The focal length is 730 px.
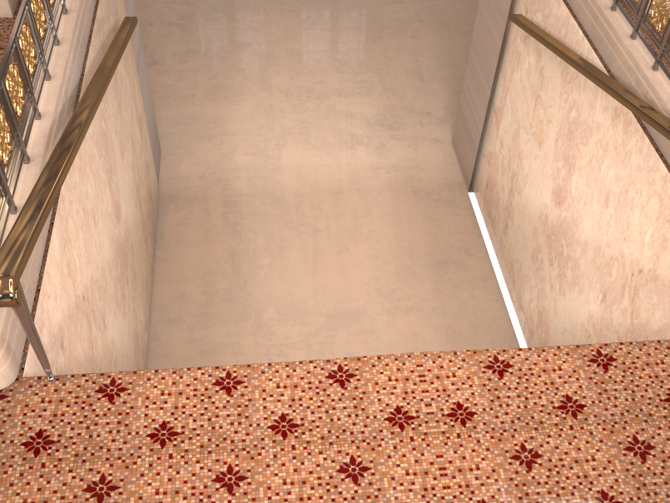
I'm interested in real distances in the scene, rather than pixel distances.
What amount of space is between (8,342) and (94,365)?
164cm

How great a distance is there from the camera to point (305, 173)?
9.70 m

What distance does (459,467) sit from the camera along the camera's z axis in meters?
3.32

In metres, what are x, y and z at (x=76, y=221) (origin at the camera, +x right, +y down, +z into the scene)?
(-1.72, -0.20, 4.98)

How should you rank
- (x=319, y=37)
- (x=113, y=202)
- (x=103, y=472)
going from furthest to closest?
(x=319, y=37) → (x=113, y=202) → (x=103, y=472)

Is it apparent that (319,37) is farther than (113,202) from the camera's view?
Yes

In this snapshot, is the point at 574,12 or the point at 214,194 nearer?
the point at 574,12

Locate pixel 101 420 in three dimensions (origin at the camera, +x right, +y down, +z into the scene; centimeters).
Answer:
(-111, 80, 343)

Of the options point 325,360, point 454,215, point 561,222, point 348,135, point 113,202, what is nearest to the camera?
point 325,360

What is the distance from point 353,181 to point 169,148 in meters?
2.48

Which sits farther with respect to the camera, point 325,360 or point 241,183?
point 241,183

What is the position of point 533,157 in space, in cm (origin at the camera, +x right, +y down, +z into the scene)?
(199, -93, 751)

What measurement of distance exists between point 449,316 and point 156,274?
130 inches

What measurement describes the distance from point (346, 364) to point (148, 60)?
8943 mm

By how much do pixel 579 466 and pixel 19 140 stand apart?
11.5 ft

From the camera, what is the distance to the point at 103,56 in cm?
638

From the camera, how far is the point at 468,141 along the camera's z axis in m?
9.50

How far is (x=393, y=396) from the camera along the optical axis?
360 cm

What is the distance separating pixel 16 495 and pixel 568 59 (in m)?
5.15

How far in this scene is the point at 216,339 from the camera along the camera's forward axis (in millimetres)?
7639

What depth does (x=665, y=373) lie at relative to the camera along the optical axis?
3775 millimetres

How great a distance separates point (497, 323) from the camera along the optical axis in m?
7.95

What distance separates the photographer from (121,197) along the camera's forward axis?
671 centimetres
